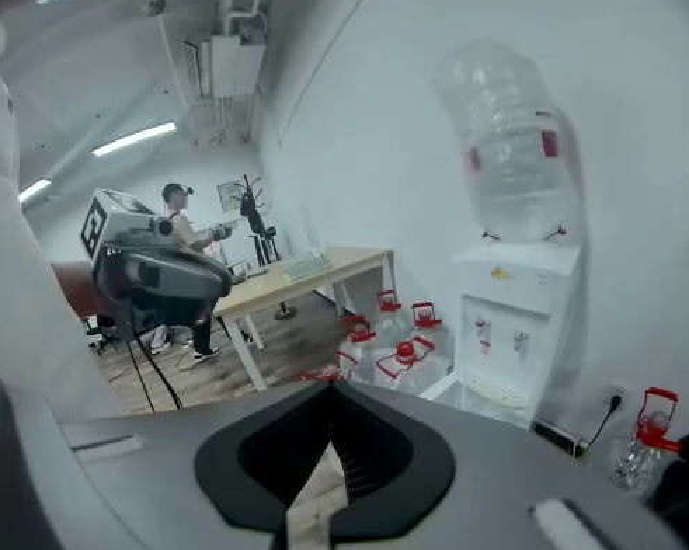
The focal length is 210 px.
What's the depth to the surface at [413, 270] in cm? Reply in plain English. Its depth is about 113.1 cm.
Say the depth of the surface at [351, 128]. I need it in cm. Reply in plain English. Close to 117.1 cm.
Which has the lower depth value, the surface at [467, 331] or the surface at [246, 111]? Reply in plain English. Going with the surface at [467, 331].
